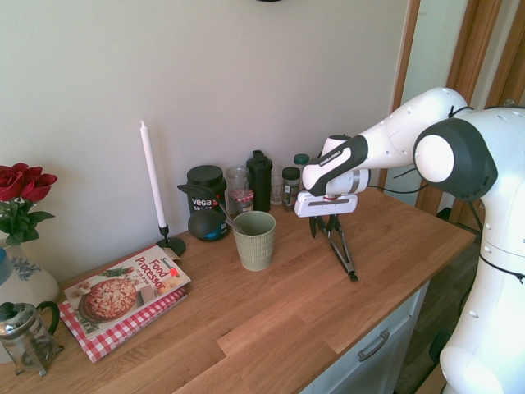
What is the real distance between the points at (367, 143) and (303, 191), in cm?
34.0
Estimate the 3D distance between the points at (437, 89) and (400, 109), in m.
0.068
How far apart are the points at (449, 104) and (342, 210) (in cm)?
54.1
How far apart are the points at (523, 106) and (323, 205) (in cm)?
56.9
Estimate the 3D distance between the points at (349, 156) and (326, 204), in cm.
33.0
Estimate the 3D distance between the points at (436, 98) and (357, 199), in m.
0.508
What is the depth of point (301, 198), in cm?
96.8
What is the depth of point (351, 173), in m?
0.819
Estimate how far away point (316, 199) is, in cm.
97.4
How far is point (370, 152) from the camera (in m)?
0.650
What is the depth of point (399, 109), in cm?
59.3
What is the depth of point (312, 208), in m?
0.986
